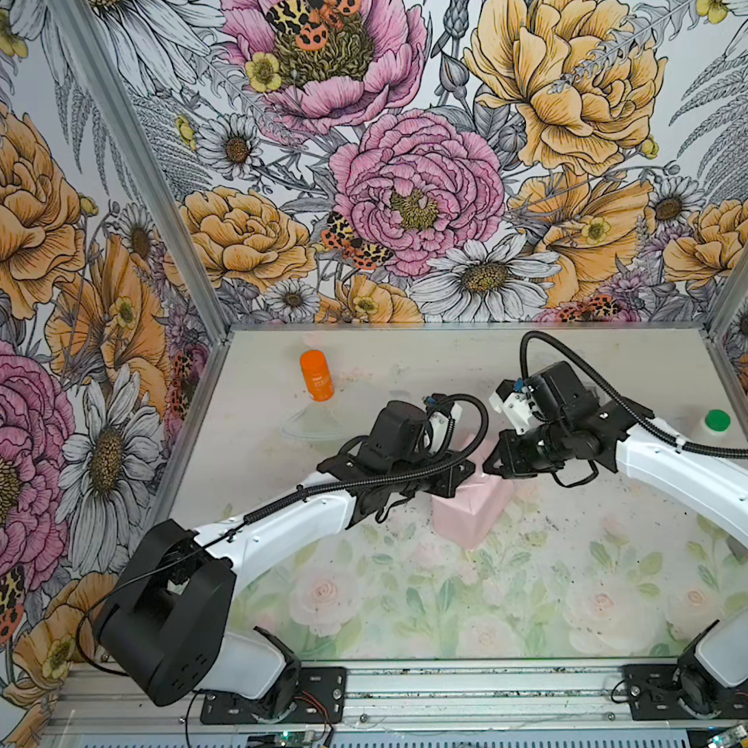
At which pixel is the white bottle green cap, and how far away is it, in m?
(716, 421), 0.954 m
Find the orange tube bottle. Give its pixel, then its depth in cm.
(318, 371), 105.5 cm
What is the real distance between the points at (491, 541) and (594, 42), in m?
0.841
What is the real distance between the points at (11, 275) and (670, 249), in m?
1.152
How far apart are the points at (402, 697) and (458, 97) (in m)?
0.964
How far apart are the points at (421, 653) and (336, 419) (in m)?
0.474
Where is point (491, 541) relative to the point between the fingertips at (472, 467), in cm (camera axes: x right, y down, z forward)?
3.6, 13.8, 6.0
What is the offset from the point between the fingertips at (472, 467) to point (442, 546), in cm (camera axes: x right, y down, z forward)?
-5.0, 14.4, 5.3
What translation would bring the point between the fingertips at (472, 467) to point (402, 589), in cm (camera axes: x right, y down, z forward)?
-11.4, 19.9, 0.4
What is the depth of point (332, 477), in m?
0.615
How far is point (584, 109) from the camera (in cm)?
91.1
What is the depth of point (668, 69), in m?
0.862
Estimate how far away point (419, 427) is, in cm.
68.5
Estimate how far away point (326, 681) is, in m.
0.760
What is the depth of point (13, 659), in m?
0.675
